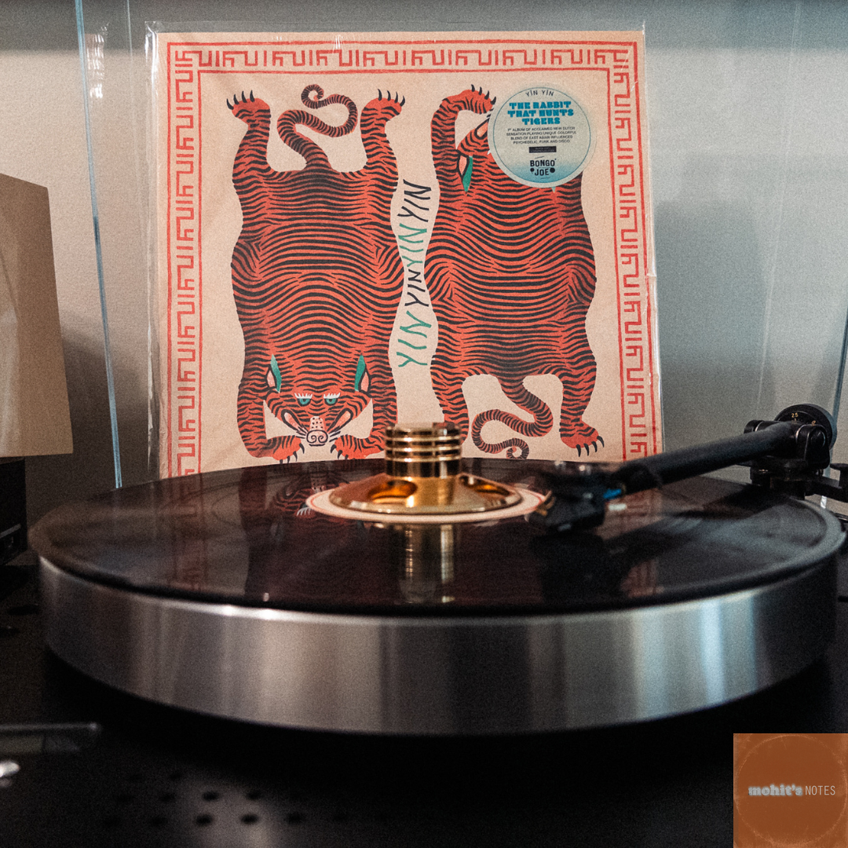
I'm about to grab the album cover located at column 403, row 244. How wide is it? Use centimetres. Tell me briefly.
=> Roughly 31.3 centimetres.
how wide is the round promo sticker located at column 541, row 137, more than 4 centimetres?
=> Yes.
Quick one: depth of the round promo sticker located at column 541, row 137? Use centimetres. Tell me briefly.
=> 76.0 centimetres, roughly.
